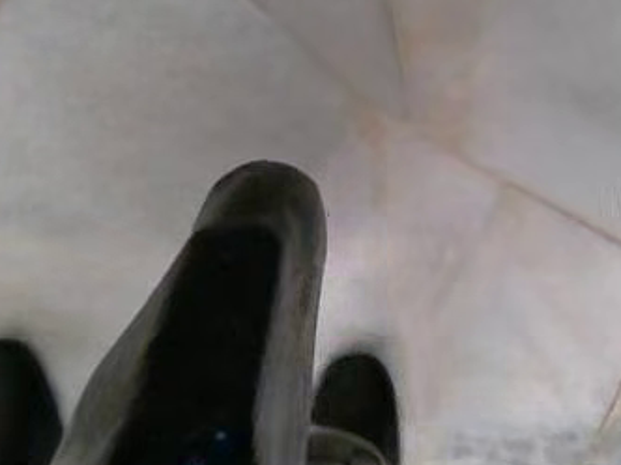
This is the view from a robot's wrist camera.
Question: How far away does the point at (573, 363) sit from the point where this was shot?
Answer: Roughly 0.623 m.

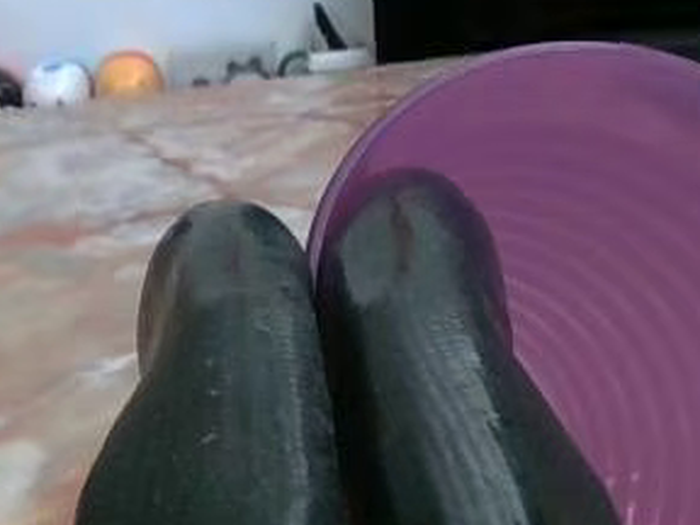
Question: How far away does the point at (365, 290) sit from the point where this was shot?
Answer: Roughly 0.084 m.

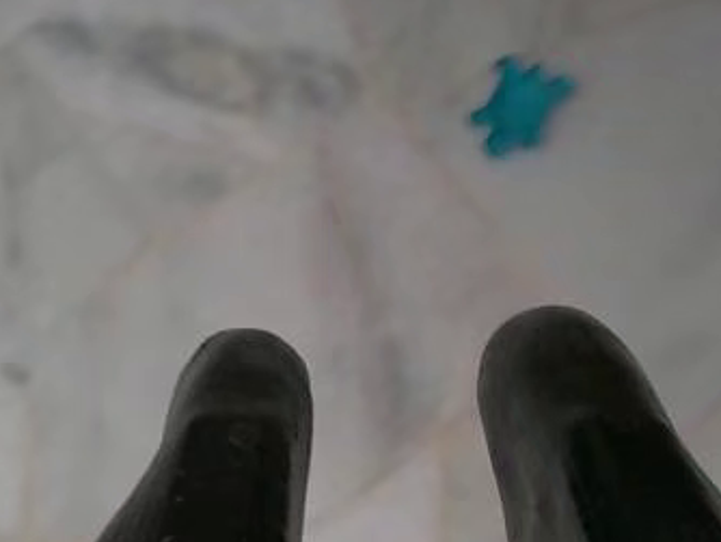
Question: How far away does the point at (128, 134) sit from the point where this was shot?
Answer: Roughly 0.875 m.

